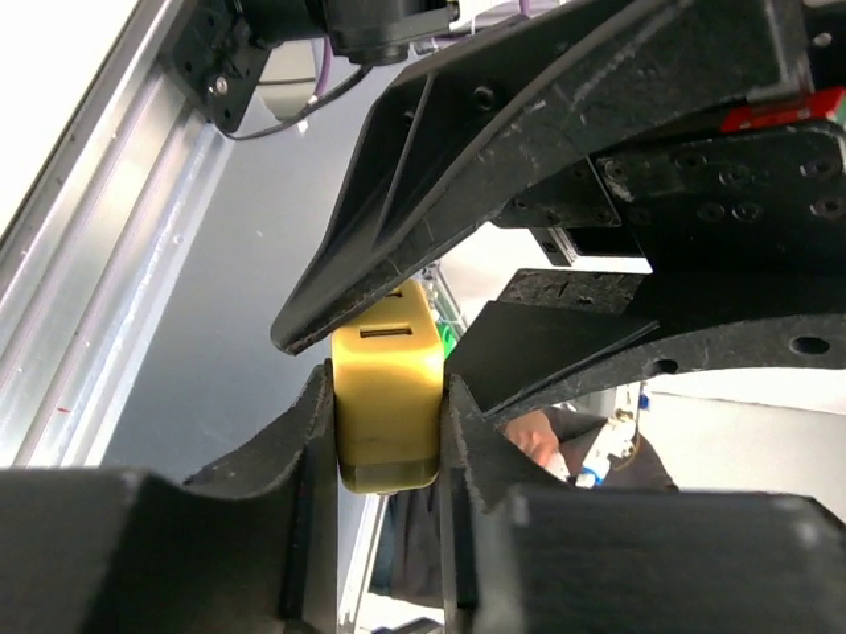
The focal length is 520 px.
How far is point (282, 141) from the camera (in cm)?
43.3
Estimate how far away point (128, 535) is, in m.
0.033
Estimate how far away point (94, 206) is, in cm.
28.3
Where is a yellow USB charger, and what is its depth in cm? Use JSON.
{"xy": [389, 350], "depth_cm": 11.5}
